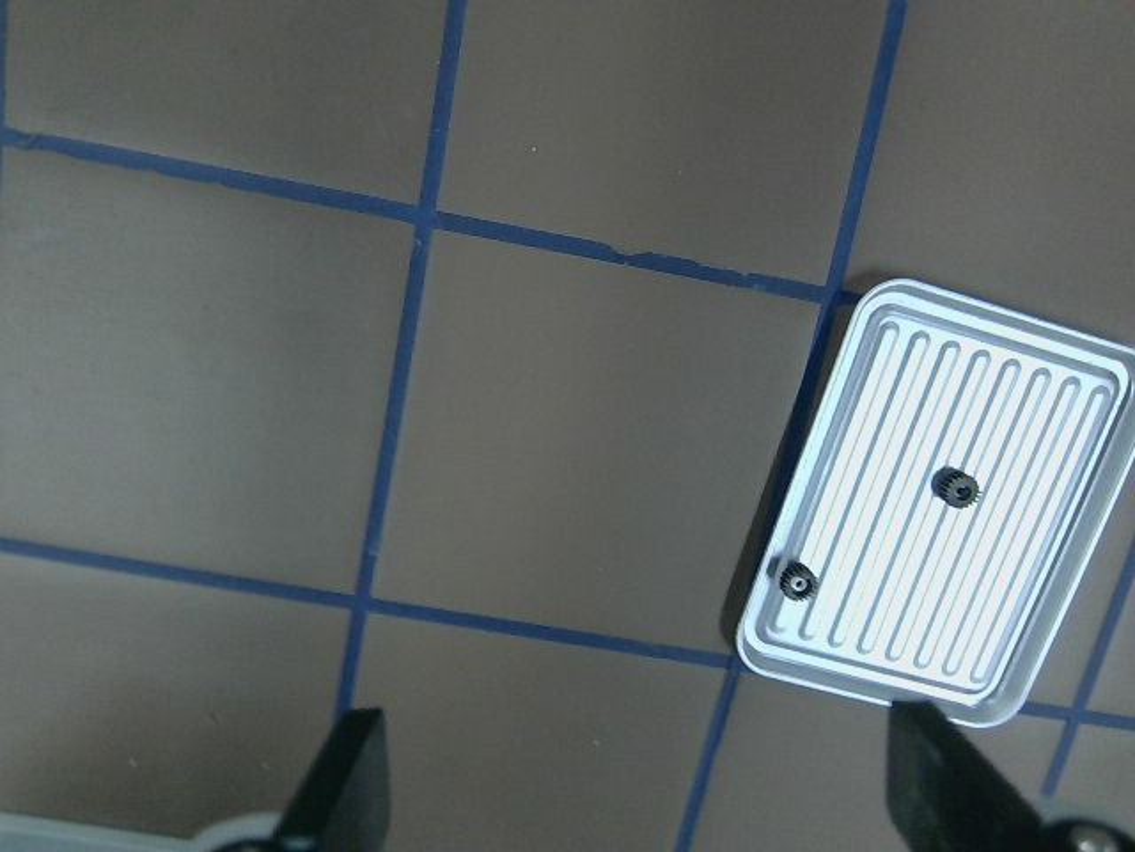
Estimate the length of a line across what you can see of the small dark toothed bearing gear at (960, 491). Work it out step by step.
True size ≈ 2.7 cm
Endpoints: (939, 470), (972, 503)
Size in pixels = sqrt((972 - 939)^2 + (503 - 470)^2) = 47 px
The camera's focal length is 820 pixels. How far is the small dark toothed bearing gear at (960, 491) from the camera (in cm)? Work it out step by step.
Depth = focal length * true size / size in pixels = 820 * 2.7 / 47 = 47.1 cm
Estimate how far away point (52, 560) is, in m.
0.50
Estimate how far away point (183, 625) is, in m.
0.52
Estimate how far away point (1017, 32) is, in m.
0.46
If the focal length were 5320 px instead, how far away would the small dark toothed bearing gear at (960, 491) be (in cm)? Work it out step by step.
Depth = focal length * true size / size in pixels = 5320 * 2.7 / 47 = 305.6 cm
